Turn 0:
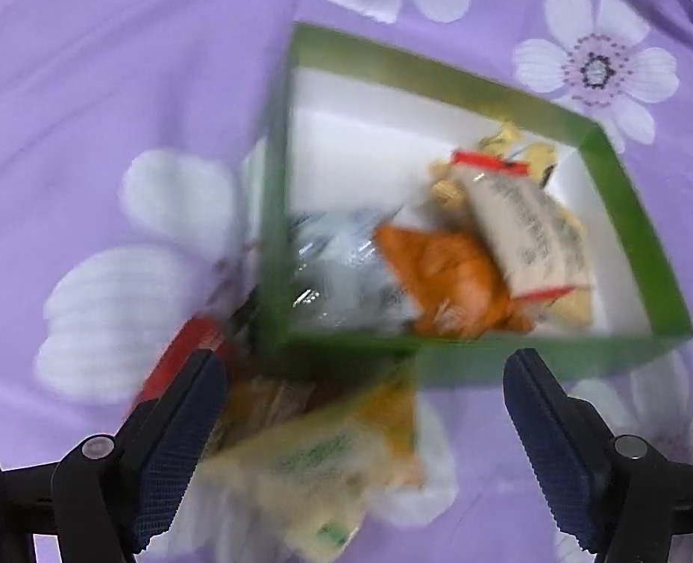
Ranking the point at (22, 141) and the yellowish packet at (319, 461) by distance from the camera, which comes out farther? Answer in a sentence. In terms of distance to the camera, between the point at (22, 141) and the yellowish packet at (319, 461) the larger belongs to the point at (22, 141).
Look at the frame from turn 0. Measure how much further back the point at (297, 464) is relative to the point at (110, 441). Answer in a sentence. Relative to the camera, the point at (297, 464) is deeper than the point at (110, 441) by 8.3 cm.
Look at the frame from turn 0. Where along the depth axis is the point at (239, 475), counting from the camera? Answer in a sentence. In camera coordinates, the point at (239, 475) has a depth of 16.5 cm.
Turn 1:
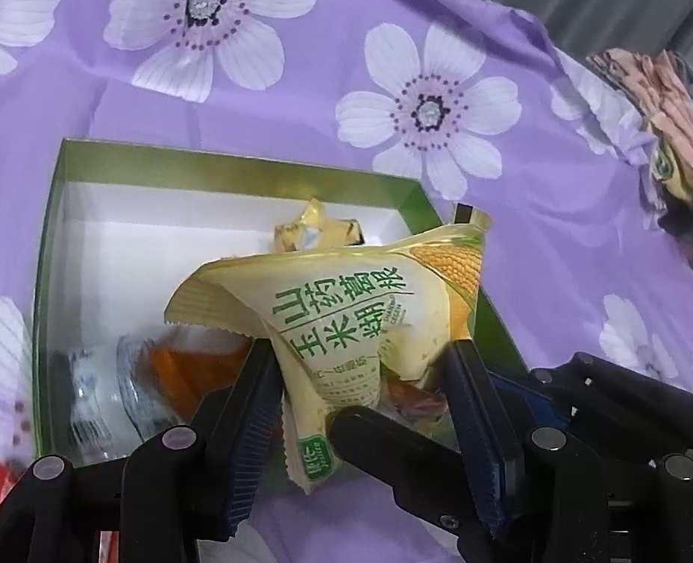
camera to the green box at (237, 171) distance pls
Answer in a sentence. The camera depth at the green box at (237, 171) is 28.7 cm.
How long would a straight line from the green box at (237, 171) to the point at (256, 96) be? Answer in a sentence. The 3D distance between the green box at (237, 171) and the point at (256, 96) comes to 22.4 cm.
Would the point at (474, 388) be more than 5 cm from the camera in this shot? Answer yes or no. Yes
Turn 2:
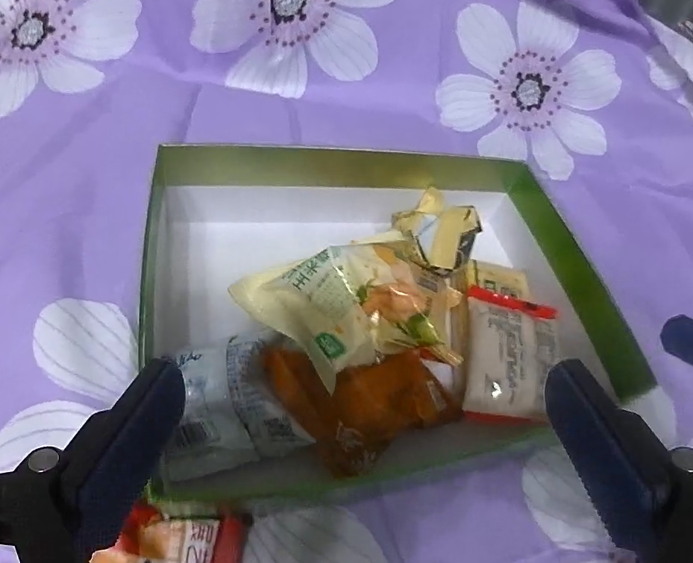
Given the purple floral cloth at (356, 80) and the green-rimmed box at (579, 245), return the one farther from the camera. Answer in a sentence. Of the pair the purple floral cloth at (356, 80) and the green-rimmed box at (579, 245), the one farther out is the purple floral cloth.
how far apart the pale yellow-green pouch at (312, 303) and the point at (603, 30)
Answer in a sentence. Measured in 3D, the distance from the pale yellow-green pouch at (312, 303) to the point at (603, 30) is 51.1 cm.
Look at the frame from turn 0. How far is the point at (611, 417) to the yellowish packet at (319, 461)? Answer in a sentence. A string stretched from the point at (611, 417) to the yellowish packet at (319, 461) would measure 22.3 cm.
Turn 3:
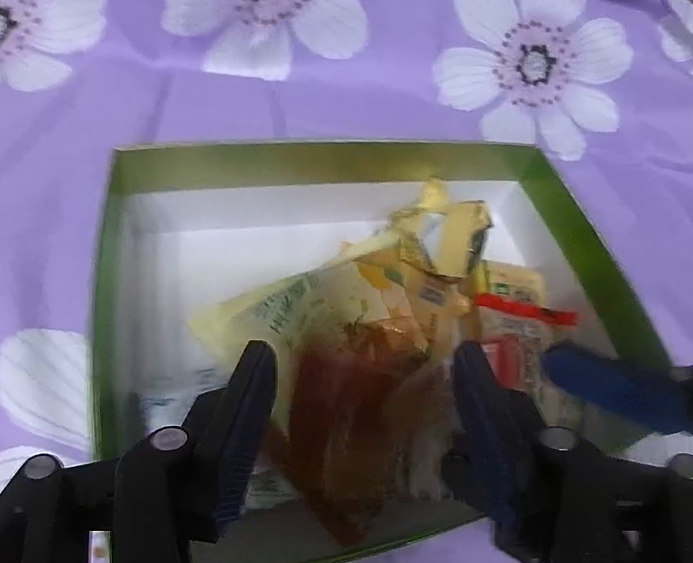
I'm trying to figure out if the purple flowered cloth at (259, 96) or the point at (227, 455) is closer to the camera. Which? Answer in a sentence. Of the purple flowered cloth at (259, 96) and the point at (227, 455), the one in front from the camera's view is the point at (227, 455).
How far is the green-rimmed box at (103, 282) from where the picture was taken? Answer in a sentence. The camera's distance to the green-rimmed box at (103, 282) comes out to 17.2 cm.
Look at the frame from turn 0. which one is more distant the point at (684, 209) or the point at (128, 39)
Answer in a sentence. Of the point at (684, 209) and the point at (128, 39), the more distant from the viewpoint is the point at (684, 209).
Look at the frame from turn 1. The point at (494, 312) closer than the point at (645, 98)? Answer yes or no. Yes
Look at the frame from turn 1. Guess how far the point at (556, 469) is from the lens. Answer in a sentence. In camera coordinates, the point at (556, 469) has a depth of 6.8 cm.
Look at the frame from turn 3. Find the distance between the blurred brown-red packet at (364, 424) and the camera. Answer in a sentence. In camera coordinates, the blurred brown-red packet at (364, 424) has a depth of 15.3 cm.
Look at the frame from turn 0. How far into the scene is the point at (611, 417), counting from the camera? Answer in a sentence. The distance from the camera to the point at (611, 417) is 27.0 cm.
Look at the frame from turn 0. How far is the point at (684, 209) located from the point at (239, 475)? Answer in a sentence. Taking depth into account, the point at (684, 209) and the point at (239, 475) are 56.8 cm apart.
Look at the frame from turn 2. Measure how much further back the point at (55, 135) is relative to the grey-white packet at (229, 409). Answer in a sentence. From the camera, the point at (55, 135) is more distant than the grey-white packet at (229, 409) by 11.8 cm.
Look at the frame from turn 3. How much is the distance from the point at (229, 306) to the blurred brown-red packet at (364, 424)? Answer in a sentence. The blurred brown-red packet at (364, 424) lies at a distance from the point at (229, 306) of about 7.4 cm.
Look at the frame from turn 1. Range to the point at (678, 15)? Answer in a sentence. The camera is separated from the point at (678, 15) by 92.9 cm.
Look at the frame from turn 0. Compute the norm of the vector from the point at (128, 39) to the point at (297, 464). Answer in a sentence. The Euclidean distance from the point at (128, 39) to the point at (297, 464) measures 29.5 cm.
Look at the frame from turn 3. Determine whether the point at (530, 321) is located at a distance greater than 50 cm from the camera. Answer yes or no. No
